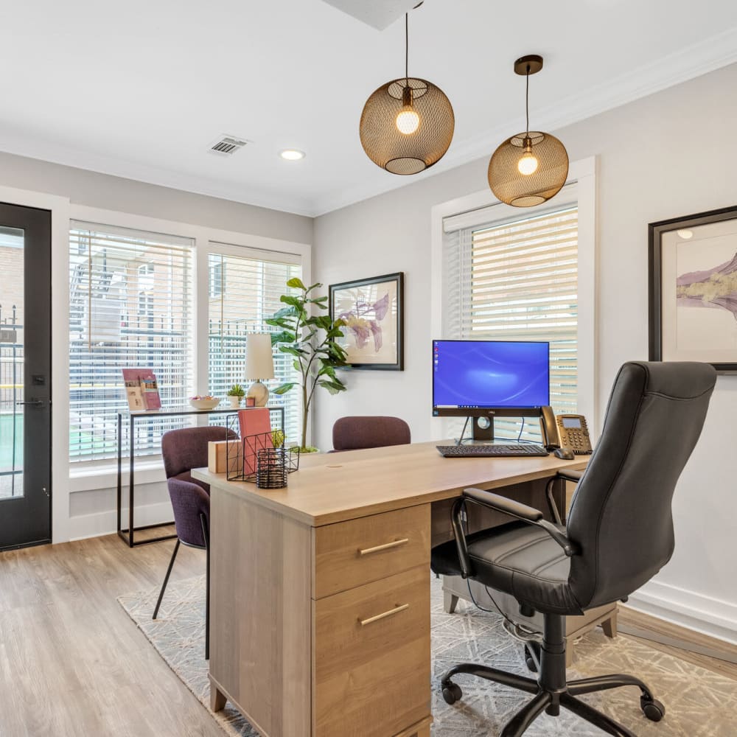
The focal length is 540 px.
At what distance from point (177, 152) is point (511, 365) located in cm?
266

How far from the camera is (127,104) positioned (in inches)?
116

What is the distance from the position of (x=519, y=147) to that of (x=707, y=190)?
93cm

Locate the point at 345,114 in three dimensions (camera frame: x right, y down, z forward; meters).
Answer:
(-0.13, -1.46, 3.10)

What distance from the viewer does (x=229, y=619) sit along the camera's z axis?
1.73 m

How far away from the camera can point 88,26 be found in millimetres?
2279

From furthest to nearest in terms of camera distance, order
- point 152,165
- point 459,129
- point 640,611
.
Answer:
1. point 152,165
2. point 459,129
3. point 640,611

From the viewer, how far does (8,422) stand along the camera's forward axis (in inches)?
135

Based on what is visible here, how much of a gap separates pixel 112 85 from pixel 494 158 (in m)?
1.98

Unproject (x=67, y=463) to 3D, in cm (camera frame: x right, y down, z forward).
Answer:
(-201, 63, 359)

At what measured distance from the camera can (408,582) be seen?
5.05ft

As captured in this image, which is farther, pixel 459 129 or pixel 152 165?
pixel 152 165

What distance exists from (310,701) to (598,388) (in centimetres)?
214

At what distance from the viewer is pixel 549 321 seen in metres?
3.13

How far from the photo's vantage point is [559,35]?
7.66 feet

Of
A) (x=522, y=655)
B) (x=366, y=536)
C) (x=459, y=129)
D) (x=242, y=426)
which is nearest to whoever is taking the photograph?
(x=366, y=536)

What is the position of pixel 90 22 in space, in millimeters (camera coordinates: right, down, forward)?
(-1163, -1446, 2250)

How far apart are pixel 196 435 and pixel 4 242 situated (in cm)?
191

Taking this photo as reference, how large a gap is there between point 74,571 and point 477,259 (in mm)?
3081

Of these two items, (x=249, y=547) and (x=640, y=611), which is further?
(x=640, y=611)

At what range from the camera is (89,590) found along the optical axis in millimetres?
2834

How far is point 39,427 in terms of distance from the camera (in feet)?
11.5

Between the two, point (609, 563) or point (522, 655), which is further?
point (522, 655)
